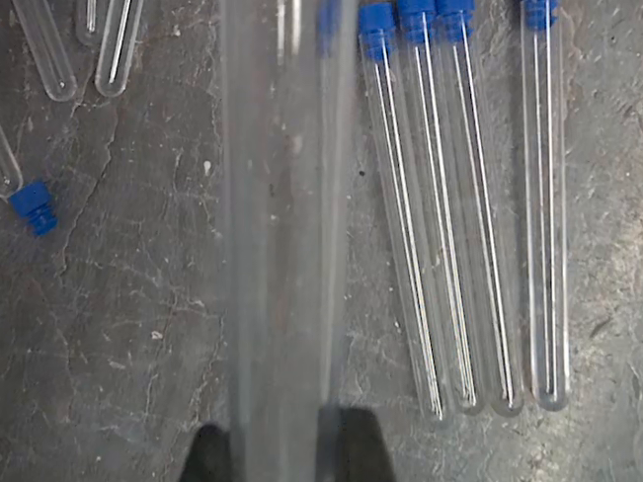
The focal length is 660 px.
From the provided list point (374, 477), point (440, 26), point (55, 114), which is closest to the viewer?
point (374, 477)

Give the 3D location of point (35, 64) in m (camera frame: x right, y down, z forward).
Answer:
(-0.130, -0.075, 0.284)

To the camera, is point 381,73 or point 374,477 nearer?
point 374,477

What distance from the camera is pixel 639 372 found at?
0.927 feet

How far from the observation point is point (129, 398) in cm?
29.9

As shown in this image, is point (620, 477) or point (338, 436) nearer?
point (338, 436)

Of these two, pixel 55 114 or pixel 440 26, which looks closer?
pixel 440 26

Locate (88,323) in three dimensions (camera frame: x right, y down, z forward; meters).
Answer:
(-0.102, 0.032, 0.296)

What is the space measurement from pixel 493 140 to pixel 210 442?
211 mm

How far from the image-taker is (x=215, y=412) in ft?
0.97

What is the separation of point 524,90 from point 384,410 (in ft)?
0.44

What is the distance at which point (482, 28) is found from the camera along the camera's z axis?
270 millimetres

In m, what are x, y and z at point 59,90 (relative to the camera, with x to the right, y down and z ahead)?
(-0.117, -0.063, 0.283)

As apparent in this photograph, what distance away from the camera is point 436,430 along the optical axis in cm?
29.0

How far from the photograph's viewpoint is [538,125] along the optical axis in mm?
273

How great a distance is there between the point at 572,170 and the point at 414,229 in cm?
6.7

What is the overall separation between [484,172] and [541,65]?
4.7 cm

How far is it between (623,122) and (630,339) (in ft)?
0.26

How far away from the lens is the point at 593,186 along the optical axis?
10.83 inches

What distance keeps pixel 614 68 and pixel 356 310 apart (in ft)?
0.46

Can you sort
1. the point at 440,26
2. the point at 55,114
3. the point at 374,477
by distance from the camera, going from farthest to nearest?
the point at 55,114 > the point at 440,26 > the point at 374,477

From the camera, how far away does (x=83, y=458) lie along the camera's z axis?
11.93 inches

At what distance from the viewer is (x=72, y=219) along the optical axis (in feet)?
0.96
